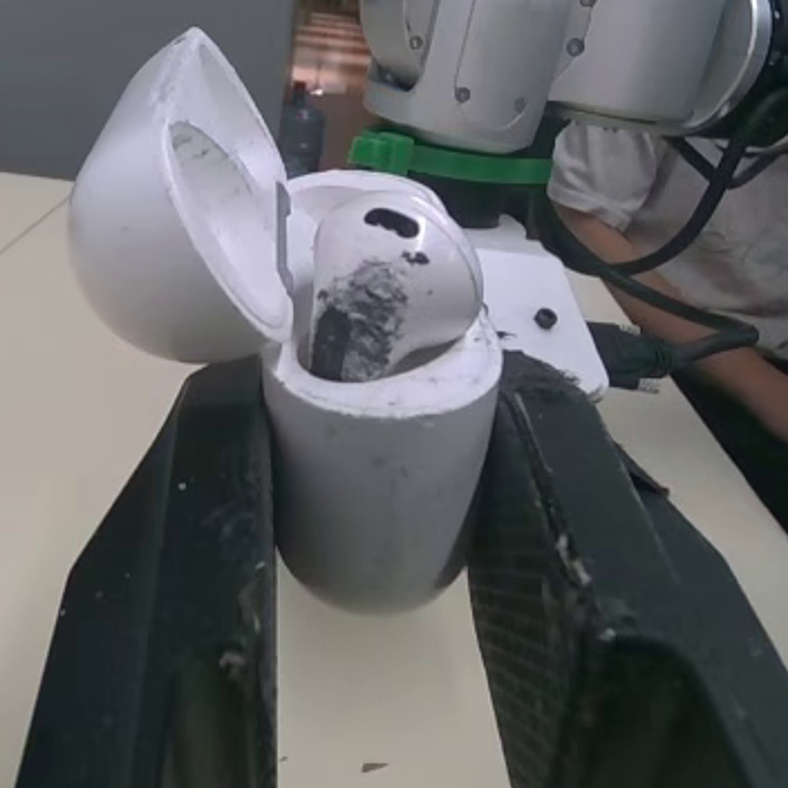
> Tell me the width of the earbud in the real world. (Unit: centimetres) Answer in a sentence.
The width across the earbud works out to 1.4 cm.
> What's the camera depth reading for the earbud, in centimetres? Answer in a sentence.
From where the picture was taken, the earbud is about 7.4 cm away.
